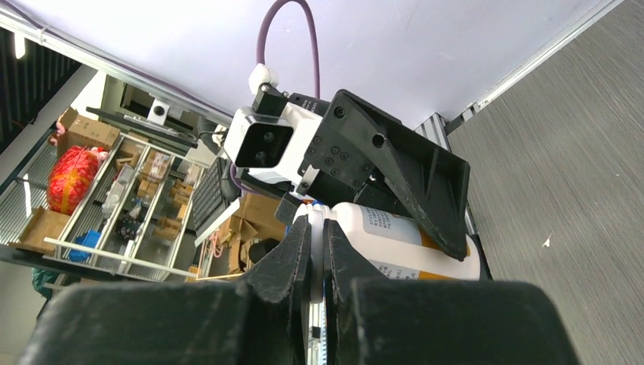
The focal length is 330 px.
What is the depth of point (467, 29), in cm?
65.0
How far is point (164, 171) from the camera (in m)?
4.071
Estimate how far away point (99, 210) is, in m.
3.666
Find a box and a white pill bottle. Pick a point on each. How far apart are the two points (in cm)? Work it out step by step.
Box: at (45, 226), depth ≈ 328.5 cm
White pill bottle: at (385, 236), depth ≈ 16.9 cm
Difference in the image plane ≈ 287.2 cm
Depth difference = 328.5 − 16.9 = 311.6 cm
Distance = √(difference in the image plane² + depth difference²) = √(287.2² + 311.6²) = 423.8 cm
